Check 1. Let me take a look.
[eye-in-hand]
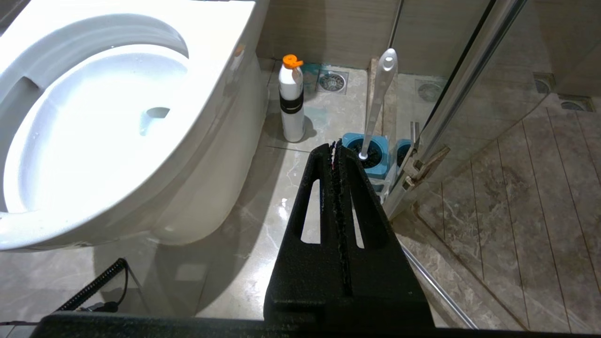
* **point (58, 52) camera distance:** 52.2cm
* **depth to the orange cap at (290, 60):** 64.8cm
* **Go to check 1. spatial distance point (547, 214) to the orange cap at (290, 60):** 72.7cm
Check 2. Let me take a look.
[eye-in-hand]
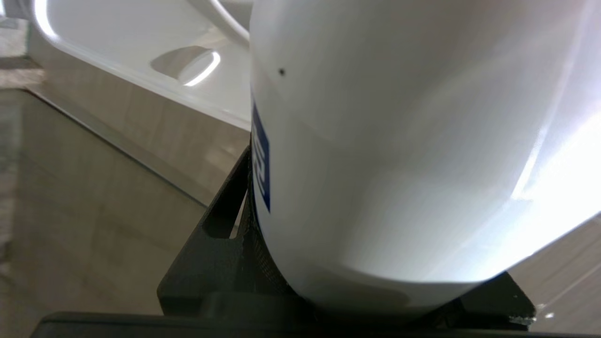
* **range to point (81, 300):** 92.5cm
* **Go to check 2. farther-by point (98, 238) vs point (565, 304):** 25.7cm
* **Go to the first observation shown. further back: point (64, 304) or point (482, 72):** point (64, 304)
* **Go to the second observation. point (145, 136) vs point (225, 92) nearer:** point (225, 92)
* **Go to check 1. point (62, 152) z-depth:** 51.8cm
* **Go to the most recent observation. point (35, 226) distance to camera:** 87.1cm
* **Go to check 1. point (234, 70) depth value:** 48.6cm
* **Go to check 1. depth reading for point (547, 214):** 72.7cm
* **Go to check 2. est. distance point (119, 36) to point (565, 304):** 81.0cm
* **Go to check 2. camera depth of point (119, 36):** 25.1cm
